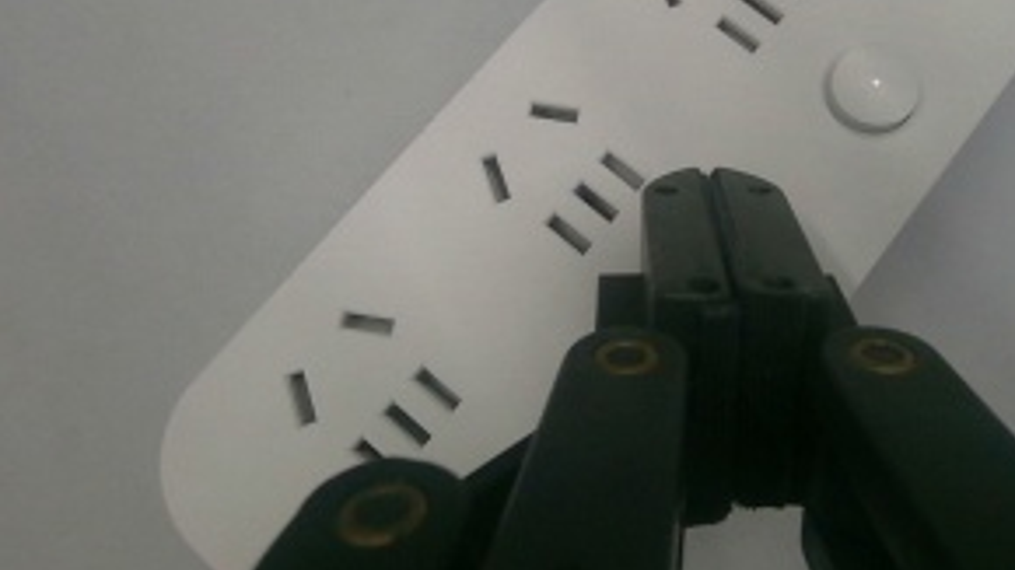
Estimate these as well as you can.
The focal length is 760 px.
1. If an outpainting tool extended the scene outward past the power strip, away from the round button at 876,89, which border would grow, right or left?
left
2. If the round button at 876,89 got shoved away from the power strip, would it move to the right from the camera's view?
yes
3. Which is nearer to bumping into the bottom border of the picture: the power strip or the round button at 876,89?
the power strip
